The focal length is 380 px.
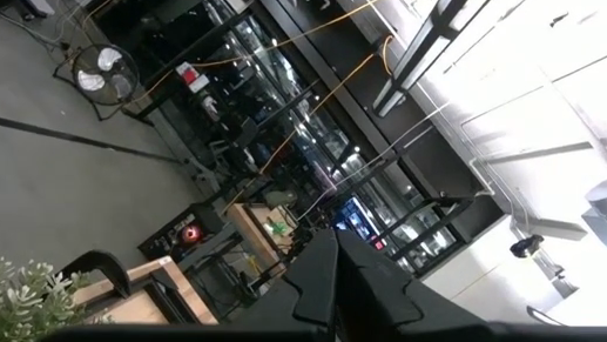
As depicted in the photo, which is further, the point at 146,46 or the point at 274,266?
the point at 146,46

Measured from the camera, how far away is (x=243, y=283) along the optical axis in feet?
10.374

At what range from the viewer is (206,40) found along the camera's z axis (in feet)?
14.808

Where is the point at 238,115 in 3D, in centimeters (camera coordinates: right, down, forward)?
(-74.9, -63.7, 443.3)

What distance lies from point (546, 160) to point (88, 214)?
3.563 meters

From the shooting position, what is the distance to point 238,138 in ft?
14.413

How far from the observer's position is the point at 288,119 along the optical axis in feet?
14.383

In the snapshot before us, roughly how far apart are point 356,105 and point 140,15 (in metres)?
2.833

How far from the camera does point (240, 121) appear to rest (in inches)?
174.24

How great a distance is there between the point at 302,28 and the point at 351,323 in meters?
4.630

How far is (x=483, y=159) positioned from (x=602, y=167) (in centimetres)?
135.7

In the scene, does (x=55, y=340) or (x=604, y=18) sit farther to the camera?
(x=604, y=18)

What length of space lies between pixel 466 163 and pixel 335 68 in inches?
71.20

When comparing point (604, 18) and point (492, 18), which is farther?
point (492, 18)

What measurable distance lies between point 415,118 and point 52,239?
11.793 ft

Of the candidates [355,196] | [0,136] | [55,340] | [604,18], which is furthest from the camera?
[355,196]

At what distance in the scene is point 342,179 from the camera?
4262 millimetres

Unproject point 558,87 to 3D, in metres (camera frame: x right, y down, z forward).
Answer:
(1.703, -0.557, 2.542)

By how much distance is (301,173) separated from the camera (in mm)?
4315

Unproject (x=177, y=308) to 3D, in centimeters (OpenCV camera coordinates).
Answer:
(-26.7, 29.2, 79.4)

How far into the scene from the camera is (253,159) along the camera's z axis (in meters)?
4.363

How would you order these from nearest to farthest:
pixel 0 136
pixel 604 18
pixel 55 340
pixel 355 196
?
pixel 55 340 → pixel 604 18 → pixel 0 136 → pixel 355 196

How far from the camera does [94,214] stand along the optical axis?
2612 mm
